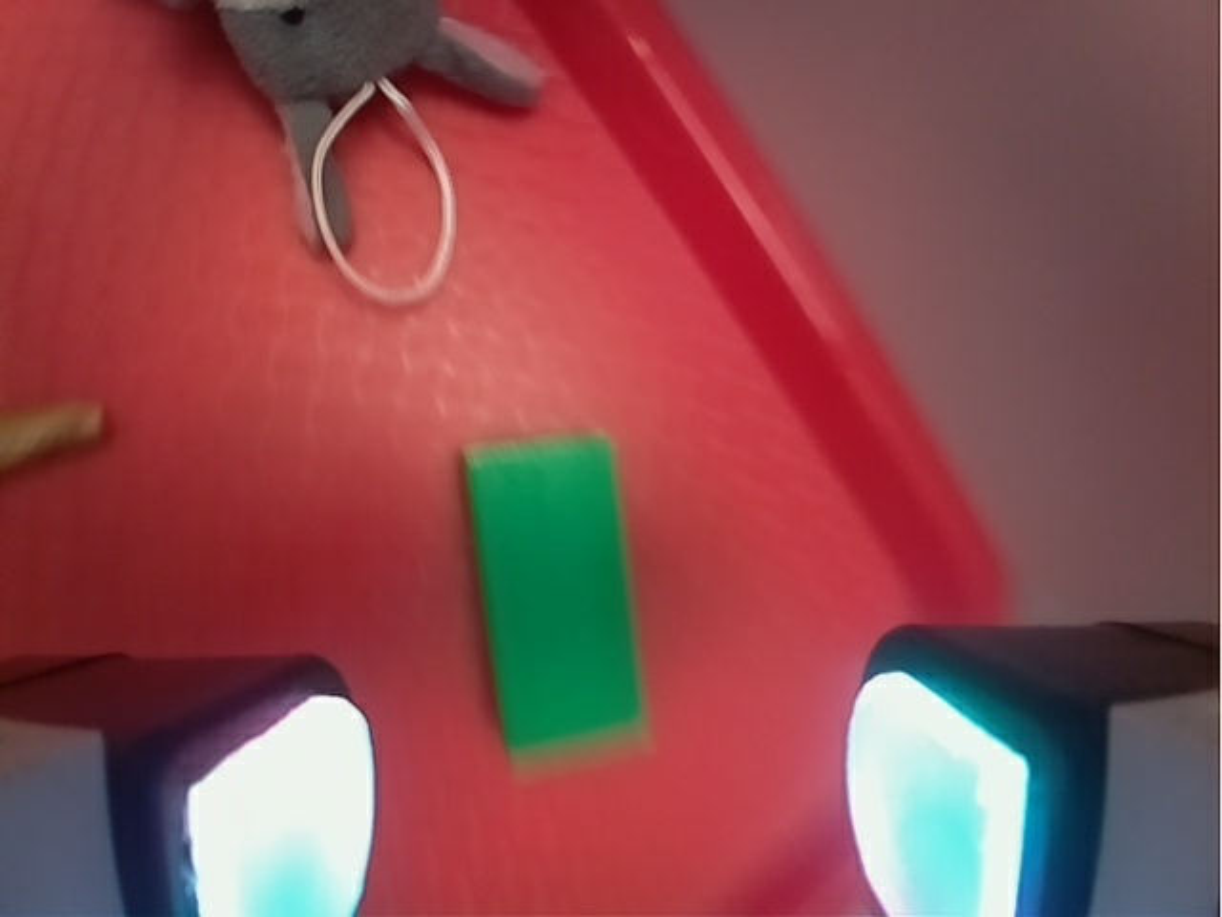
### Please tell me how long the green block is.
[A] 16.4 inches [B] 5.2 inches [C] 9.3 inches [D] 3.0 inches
[D] 3.0 inches

